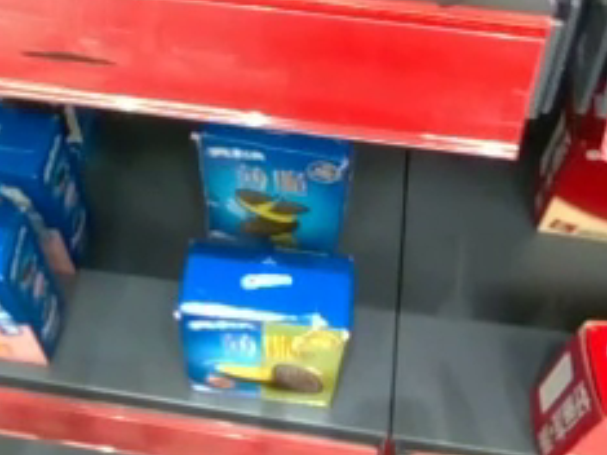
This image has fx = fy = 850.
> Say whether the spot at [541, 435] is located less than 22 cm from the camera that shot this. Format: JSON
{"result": false}
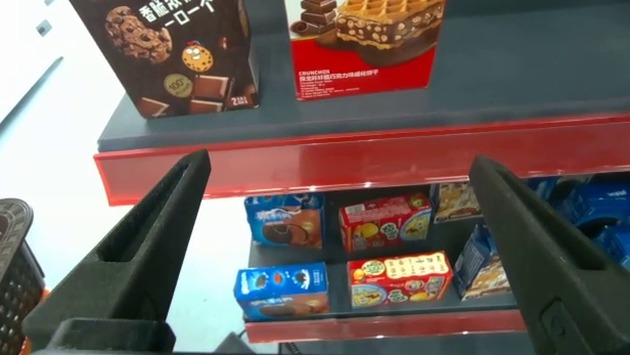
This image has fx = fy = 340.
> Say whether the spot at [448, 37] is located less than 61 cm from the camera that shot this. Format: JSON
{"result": true}
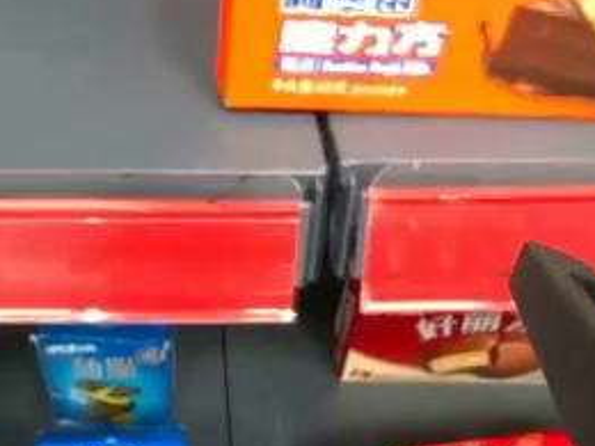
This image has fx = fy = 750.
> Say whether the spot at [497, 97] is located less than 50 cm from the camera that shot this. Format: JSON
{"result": true}
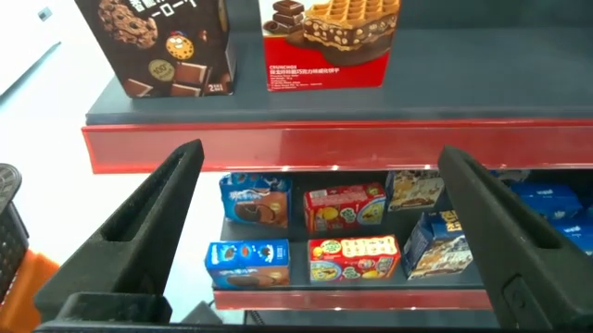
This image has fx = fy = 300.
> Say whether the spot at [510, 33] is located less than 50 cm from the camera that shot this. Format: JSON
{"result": true}
